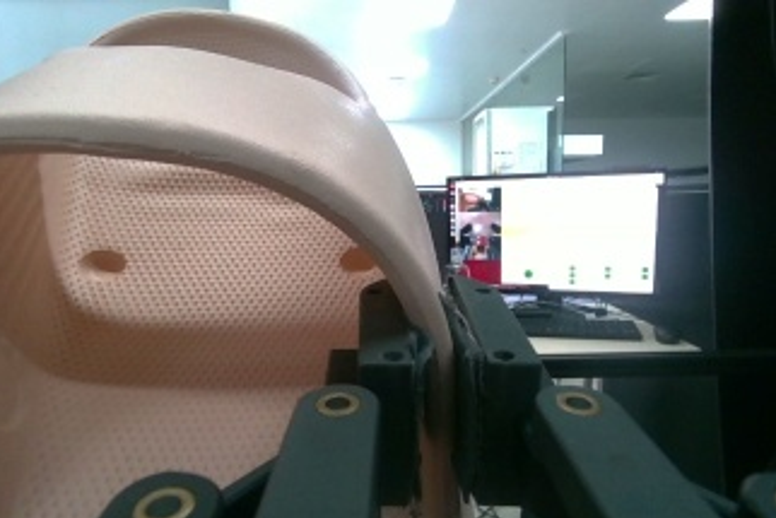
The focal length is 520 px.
Check the length of the monitor located at (553, 232). [feet] Roughly is fine. 2 ft
How far into the scene is the monitor located at (553, 232), counting from the camera? [feet] Roughly is fine. 5 ft
I'm wondering whether the monitor located at (553, 232) is less wide than 2.2 ft. yep
